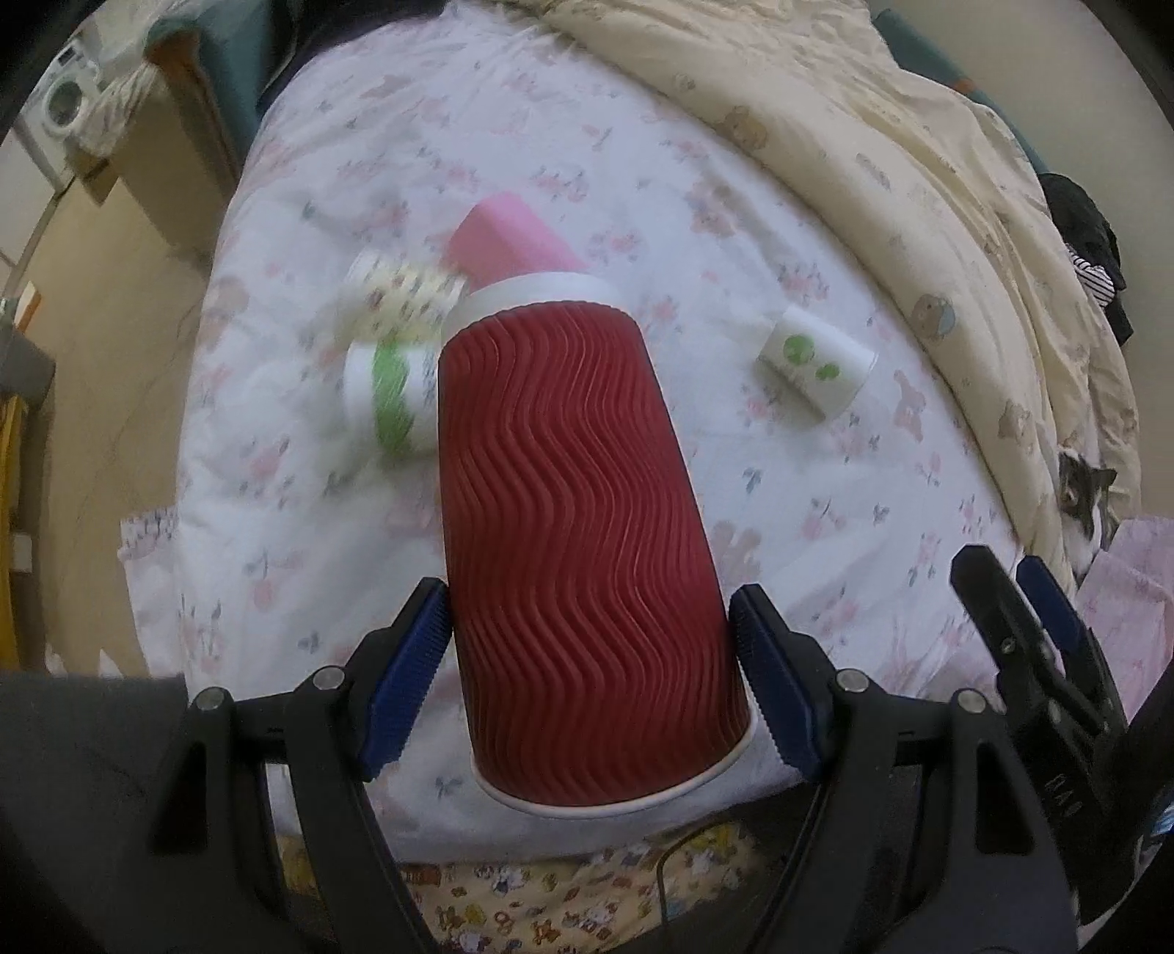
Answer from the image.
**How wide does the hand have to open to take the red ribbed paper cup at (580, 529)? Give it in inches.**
2.5 in wide.

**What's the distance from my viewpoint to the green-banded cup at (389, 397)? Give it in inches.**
Approximately 8.4 in.

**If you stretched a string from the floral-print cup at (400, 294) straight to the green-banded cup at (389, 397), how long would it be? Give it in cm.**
About 6.9 cm.

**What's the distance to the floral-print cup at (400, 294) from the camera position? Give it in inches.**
Approximately 9.2 in.

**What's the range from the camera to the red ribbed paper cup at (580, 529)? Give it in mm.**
93 mm from the camera.

